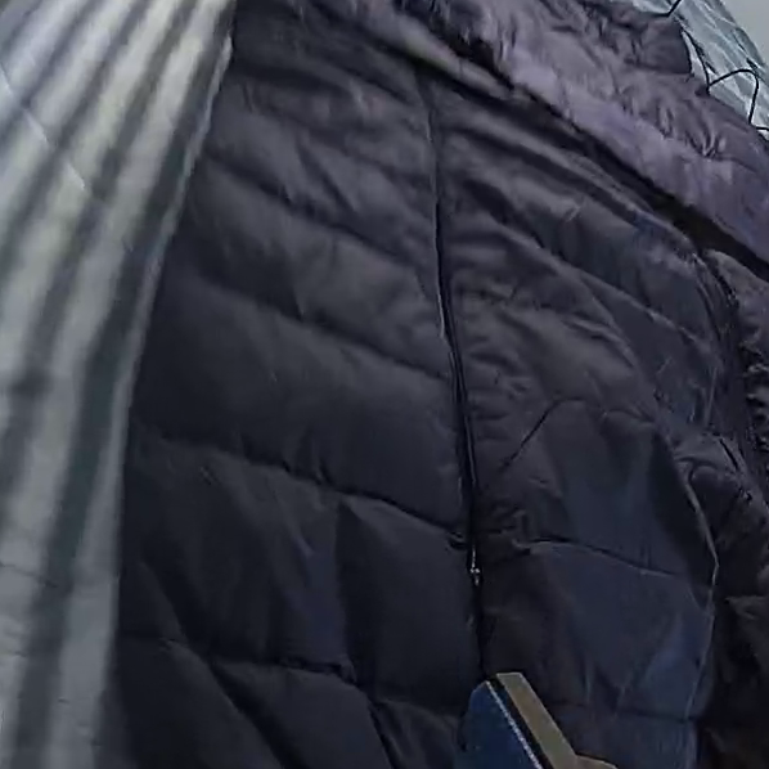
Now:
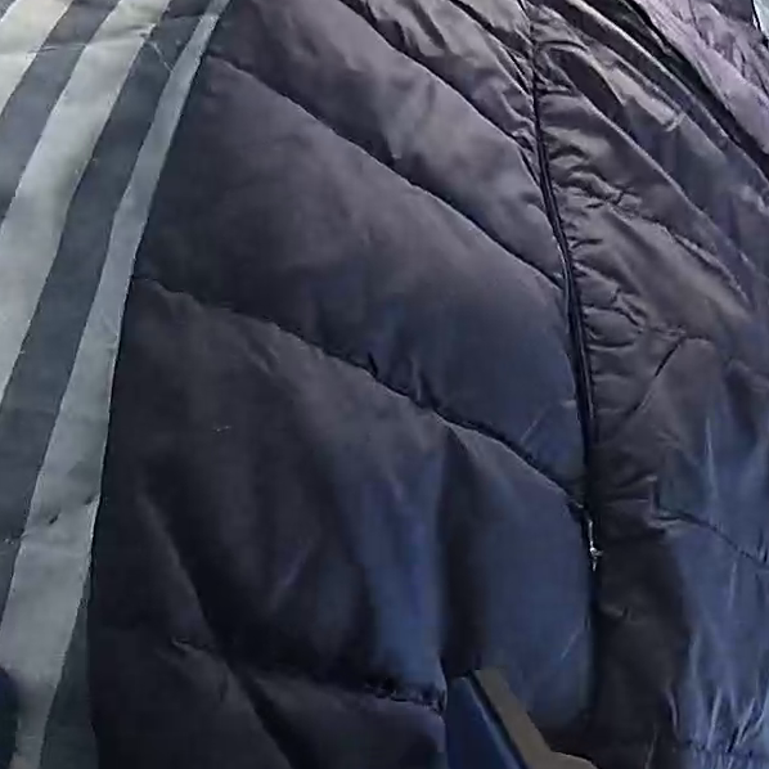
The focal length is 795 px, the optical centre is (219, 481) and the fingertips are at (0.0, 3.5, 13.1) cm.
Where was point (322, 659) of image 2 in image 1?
[257, 648]
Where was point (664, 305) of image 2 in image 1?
[544, 377]
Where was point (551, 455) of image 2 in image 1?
[431, 507]
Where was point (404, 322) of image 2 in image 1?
[306, 433]
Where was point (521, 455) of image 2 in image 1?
[404, 510]
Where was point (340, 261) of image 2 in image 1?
[257, 402]
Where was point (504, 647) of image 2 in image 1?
[395, 638]
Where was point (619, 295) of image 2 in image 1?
[501, 377]
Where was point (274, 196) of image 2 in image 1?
[209, 363]
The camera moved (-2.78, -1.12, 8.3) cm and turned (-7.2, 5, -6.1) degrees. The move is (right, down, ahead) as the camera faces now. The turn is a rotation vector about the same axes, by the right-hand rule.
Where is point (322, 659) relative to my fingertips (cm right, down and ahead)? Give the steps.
Same point in image 1: (257, 648)
Lens distortion: small
With the camera's turn undone = (257, 648) rotated by (7.2, -5, 6.1) degrees = (175, 545)
Parallax in x = 175 - 322 = -147 px
Pixels from centre = 175 - 219 = -44 px
Depth = (focal length · move right - pixels from centre · move ahead) / parallax = (795 · (-2.78) - (-44) · 8.3) / (-147) = (-2210.1 - (-365.2)) / (-147) = -1844.9 / (-147) = 12.6 cm
Right of the camera = (x - centre x) · depth / focal length = (322 - 219) · 12.6 / 795 = 1.6 cm
Down from the camera = (y - centre y) · depth / focal length = (659 - 481) · 12.6 / 795 = 2.8 cm
From the fingertips = (right, down, depth) - fingertips = (1.6, 2.8, 12.6) - (0.0, 3.5, 13.1) = (1.6, -0.7, -0.5) cm
If I closed now, would that point be between the fingertips? yes
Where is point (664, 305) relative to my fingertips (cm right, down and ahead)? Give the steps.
Same point in image 1: (544, 377)
Lens distortion: too large to triangulate
Depth ≈ 20.5 cm
Right of the camera ≈ 13.2 cm
Down from the camera ≈ -5.2 cm
From the fingertips = (right, down, depth) - fingertips = (13.2, -5.2, 20.5) - (0.0, 3.5, 13.1) = (13.2, -8.7, 7.4) cm
If I closed now, would that point be between the fingertips? no
